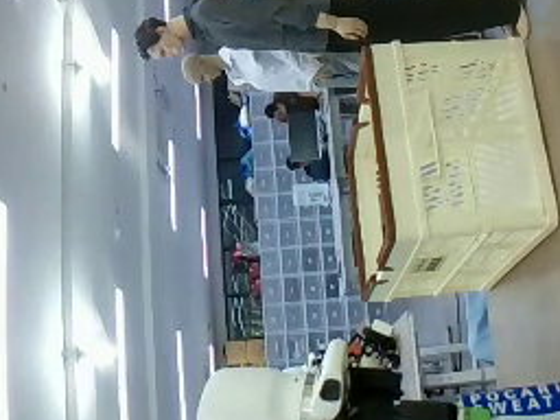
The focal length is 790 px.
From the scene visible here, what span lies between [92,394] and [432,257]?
3.82 m

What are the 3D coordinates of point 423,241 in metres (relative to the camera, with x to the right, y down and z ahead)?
(0.165, 0.036, 0.901)

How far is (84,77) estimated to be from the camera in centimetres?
475.3

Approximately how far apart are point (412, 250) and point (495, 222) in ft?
0.36

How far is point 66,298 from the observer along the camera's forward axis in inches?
166.03

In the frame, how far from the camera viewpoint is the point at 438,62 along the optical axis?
36.95 inches

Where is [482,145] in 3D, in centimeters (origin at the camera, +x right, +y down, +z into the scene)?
(23.7, -7.8, 90.9)

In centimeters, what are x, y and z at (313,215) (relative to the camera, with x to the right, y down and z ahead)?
(26.6, 4.2, 623.6)

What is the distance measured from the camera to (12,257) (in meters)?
3.60

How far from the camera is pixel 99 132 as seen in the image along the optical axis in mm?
4976

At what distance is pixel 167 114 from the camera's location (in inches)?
244.26

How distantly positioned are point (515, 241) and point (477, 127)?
0.15 m

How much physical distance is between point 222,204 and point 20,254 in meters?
2.84

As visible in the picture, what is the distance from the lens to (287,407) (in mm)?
884

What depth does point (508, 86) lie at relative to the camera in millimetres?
932

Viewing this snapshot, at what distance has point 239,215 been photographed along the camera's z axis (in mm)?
6429
